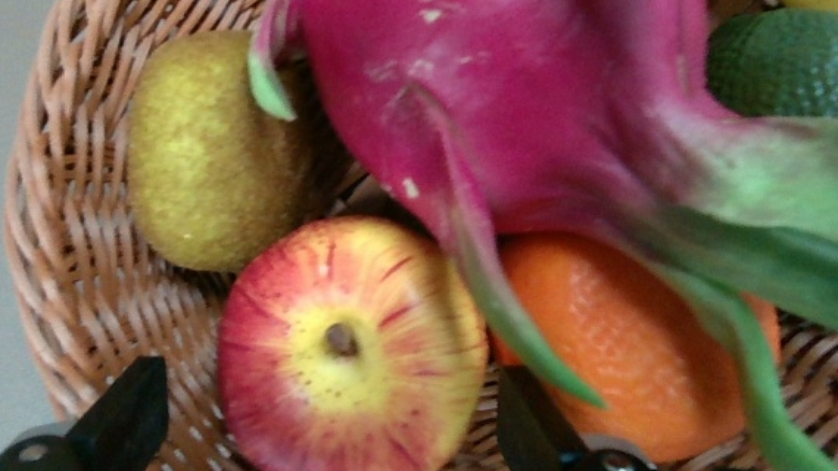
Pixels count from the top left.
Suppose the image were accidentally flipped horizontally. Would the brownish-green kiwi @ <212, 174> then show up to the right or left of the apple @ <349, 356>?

right

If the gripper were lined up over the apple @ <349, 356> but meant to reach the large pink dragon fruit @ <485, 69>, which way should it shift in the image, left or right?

right

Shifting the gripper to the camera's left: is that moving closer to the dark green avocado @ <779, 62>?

no

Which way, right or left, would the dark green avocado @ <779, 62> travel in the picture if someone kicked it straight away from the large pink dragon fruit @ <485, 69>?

right

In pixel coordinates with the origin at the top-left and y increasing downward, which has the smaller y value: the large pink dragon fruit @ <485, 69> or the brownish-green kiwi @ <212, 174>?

the large pink dragon fruit

